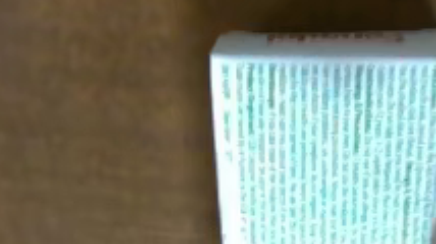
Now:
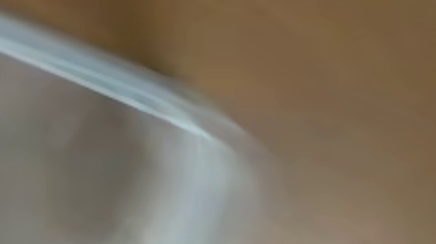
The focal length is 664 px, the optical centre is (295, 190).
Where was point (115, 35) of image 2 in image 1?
out of view
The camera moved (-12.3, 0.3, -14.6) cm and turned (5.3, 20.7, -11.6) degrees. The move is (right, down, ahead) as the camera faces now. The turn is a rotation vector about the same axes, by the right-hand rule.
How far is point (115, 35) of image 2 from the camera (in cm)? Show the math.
Same point in image 1: out of view, so can't triangulate
Estimated depth ≈ 25.4 cm
